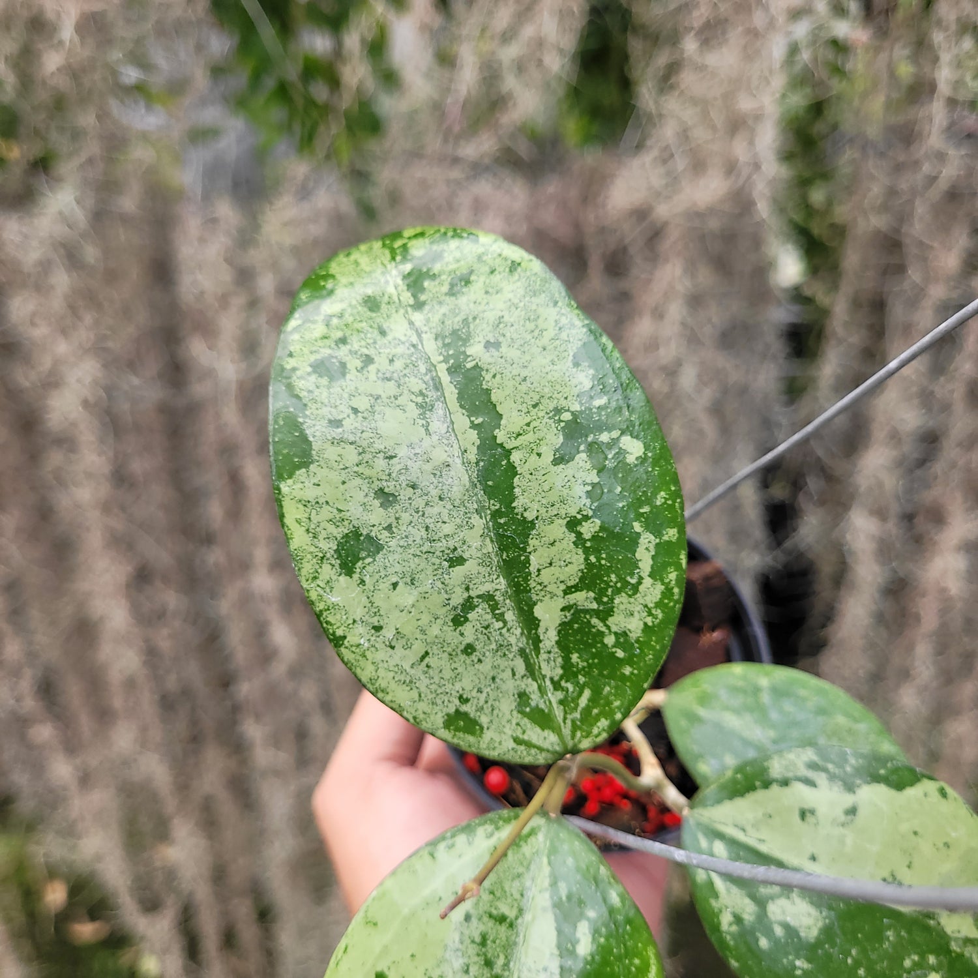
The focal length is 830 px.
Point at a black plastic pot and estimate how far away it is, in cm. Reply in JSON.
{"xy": [737, 651], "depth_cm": 25.5}
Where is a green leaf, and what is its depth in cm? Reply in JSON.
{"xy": [474, 495], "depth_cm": 16.3}
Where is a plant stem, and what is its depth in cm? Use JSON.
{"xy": [514, 832], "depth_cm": 16.0}
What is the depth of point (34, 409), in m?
0.36
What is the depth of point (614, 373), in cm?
16.0
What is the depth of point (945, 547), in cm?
32.5
